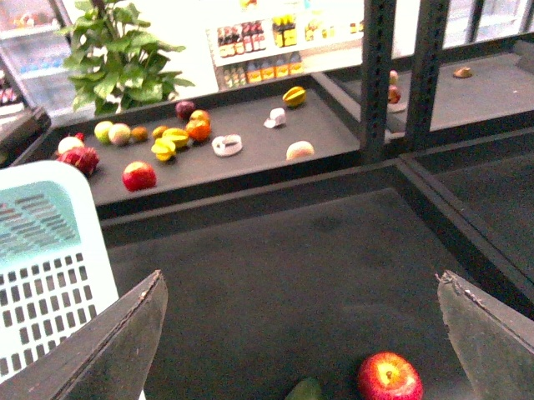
- What would it take, sideways and vertically, for the arm to point at the red apple located at x=389, y=376? Use centimetres. Format: JSON Count right and down as positive.
- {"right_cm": 14.7, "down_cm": 33.3}
- Along the approach direction, how far is the red apple located at x=389, y=376 past the fingertips? Use centimetres. Format: JSON
- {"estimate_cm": 17.9}
